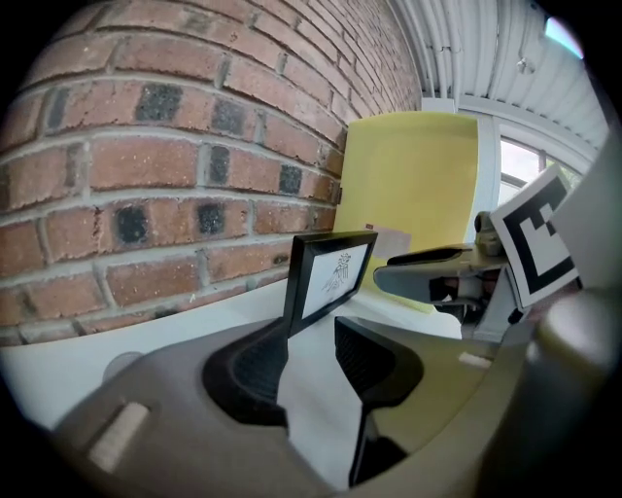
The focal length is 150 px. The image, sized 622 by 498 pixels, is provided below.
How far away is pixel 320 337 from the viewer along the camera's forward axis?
15.2cm

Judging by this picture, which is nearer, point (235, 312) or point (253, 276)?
point (235, 312)

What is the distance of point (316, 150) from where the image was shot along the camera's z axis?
0.222 metres

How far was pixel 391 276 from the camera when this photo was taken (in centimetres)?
13.2

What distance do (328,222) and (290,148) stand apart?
0.168 metres

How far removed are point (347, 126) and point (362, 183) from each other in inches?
5.60

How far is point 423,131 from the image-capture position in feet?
0.521

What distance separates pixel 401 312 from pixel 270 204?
26.5 centimetres

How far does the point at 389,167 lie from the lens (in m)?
0.212

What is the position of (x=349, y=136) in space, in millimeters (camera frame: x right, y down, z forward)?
(78, -228, 252)

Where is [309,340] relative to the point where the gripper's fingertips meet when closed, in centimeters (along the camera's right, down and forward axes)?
(-1.0, 4.9, 3.6)

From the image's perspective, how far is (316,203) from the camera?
26.5 cm

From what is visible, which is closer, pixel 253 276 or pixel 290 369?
pixel 290 369

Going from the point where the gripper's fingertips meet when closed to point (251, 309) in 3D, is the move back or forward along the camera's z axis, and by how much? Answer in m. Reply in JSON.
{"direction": "forward", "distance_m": 0.065}

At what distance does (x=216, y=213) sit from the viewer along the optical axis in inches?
5.76

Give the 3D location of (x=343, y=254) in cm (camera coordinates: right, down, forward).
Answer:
(3.7, 0.7, 16.4)

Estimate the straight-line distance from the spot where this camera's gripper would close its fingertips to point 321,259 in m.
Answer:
0.051

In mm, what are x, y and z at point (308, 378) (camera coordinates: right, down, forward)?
(-2, 115, 105)

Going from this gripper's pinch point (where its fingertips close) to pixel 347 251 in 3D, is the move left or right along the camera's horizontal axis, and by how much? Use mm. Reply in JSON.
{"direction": "right", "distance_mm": 34}

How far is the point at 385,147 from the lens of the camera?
20.8 cm

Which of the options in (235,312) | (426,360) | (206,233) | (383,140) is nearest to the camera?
(426,360)

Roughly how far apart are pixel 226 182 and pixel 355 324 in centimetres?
18.2

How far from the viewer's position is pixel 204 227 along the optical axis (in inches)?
5.55

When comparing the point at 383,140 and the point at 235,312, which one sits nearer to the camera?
the point at 235,312

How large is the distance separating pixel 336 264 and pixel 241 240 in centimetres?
12.4

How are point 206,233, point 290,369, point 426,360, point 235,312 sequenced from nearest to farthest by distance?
point 426,360
point 290,369
point 206,233
point 235,312

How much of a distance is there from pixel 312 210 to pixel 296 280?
17.1 centimetres
